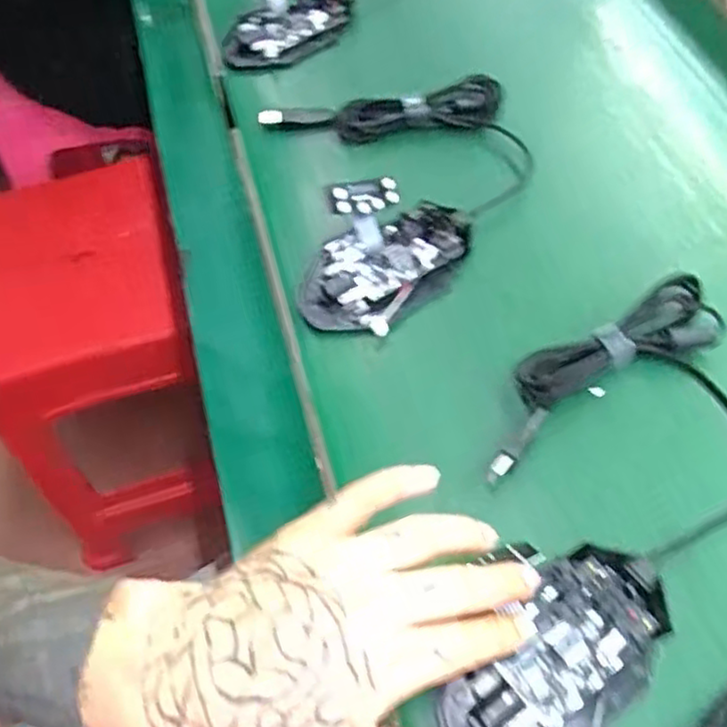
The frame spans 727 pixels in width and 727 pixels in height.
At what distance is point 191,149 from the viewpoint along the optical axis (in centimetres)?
51.7

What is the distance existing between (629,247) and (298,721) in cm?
33.5

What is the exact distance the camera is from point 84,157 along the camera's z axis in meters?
1.13

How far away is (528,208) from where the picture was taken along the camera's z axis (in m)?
0.46

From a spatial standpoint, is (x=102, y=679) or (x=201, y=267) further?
(x=201, y=267)

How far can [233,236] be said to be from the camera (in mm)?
462

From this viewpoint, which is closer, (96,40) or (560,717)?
(560,717)

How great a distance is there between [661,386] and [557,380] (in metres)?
0.06

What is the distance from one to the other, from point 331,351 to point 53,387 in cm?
48.3

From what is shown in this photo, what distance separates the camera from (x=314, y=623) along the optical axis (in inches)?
9.67

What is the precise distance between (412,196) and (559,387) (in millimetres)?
160

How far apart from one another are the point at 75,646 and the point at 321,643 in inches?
3.47

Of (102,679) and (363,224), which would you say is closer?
(102,679)

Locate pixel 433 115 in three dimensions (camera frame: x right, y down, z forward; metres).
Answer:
(0.051, -0.182, 0.510)

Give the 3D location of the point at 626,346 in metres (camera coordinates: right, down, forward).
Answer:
(0.147, -0.010, 0.387)

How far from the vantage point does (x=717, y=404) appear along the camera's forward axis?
37.6 centimetres

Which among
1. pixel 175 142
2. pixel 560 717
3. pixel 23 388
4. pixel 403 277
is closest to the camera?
pixel 560 717

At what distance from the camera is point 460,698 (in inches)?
12.09

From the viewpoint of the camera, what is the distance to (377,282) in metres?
0.43

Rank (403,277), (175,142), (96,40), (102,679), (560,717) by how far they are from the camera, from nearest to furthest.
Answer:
(102,679) < (560,717) < (403,277) < (175,142) < (96,40)

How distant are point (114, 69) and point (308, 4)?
1.561 feet

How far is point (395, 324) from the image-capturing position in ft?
1.37

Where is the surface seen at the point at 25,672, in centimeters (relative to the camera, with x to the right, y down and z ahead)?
(-12.0, 10.9, 24.6)
